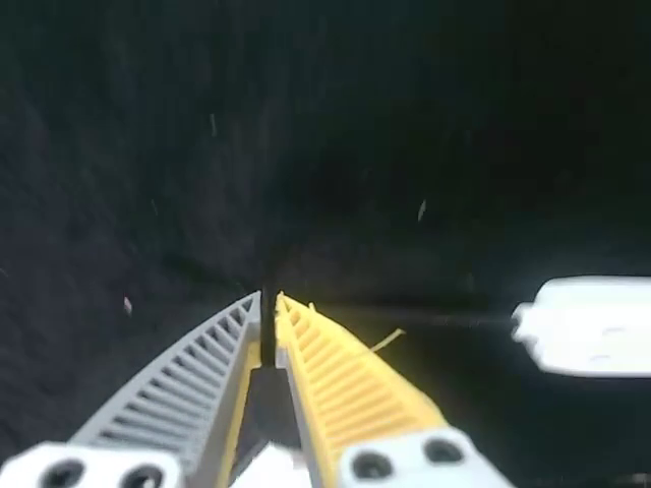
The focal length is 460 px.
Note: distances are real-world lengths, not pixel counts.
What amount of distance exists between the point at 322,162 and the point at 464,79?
0.045 meters

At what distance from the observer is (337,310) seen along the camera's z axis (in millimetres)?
162

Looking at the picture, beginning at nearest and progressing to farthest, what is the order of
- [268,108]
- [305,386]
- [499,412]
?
[305,386] → [268,108] → [499,412]

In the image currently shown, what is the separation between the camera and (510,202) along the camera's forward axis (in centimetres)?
14.7

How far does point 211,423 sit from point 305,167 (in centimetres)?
8.0

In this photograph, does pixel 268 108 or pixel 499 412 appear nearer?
pixel 268 108

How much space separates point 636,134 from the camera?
0.455ft

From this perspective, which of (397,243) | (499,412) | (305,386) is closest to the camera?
(305,386)

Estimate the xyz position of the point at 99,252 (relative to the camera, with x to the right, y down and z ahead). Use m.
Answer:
(-0.068, 0.005, 0.148)

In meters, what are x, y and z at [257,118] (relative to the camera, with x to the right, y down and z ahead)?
(-0.016, -0.034, 0.131)

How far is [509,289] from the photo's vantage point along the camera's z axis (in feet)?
0.528

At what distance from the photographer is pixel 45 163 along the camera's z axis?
135 millimetres

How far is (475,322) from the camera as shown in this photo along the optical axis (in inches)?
6.53

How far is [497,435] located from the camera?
195 mm

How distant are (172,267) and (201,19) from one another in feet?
0.247

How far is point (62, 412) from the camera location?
0.593 ft

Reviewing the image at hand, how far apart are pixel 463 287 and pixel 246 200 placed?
80 millimetres

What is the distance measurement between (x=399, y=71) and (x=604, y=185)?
0.076 meters

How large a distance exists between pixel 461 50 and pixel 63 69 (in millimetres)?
107

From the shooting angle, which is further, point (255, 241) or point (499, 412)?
point (499, 412)

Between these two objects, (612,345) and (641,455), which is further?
(641,455)

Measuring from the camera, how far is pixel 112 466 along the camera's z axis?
0.067 m

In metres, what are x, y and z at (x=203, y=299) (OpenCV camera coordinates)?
(-0.037, 0.021, 0.158)
